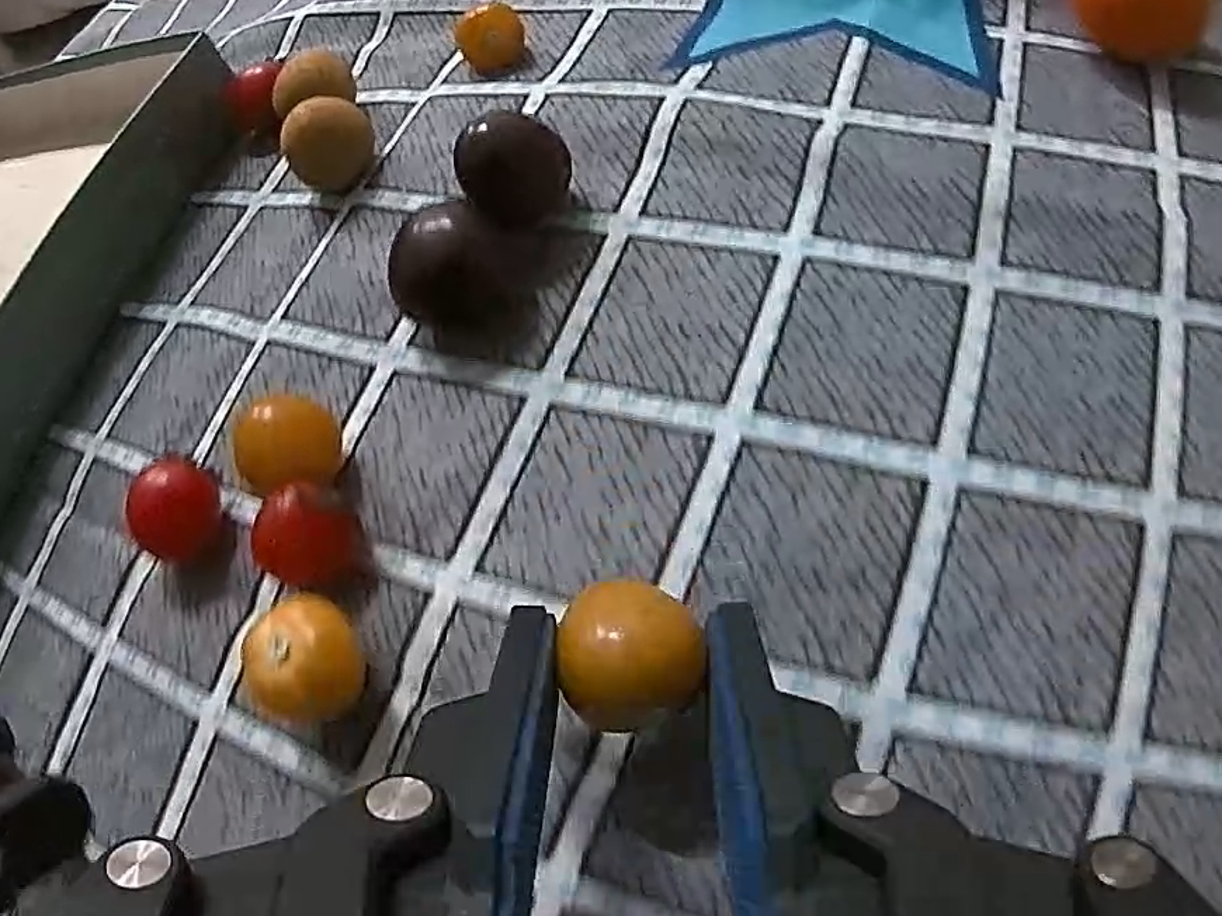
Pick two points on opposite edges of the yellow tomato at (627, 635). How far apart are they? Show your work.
Real size ~ 2.1 cm
Edges: (621, 578), (638, 730)
Size in pixels = sqrt((638 - 621)**2 + (730 - 578)**2) = 153 px
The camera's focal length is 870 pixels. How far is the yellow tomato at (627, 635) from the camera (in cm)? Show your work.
Depth = focal length * real size / size in pixels = 870 * 2.1 / 153 = 11.9 cm
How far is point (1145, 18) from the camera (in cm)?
16.3
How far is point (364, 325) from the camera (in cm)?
19.4
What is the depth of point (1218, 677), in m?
0.110
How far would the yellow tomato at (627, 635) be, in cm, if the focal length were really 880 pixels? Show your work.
Depth = focal length * real size / size in pixels = 880 * 2.1 / 153 = 12.1 cm
